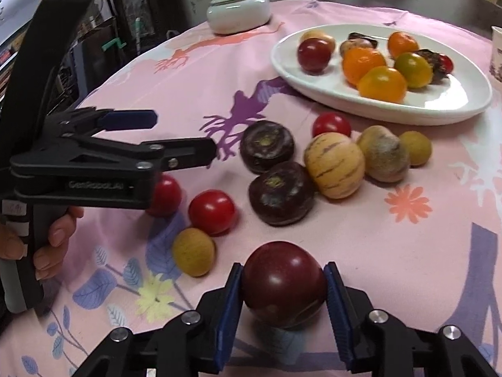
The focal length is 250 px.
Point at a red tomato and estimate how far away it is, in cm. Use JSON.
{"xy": [212, 211], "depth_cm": 14.6}
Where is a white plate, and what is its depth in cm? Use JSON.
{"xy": [462, 96], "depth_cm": 20.7}
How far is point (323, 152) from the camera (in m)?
0.139
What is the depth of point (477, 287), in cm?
11.3
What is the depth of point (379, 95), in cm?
18.6
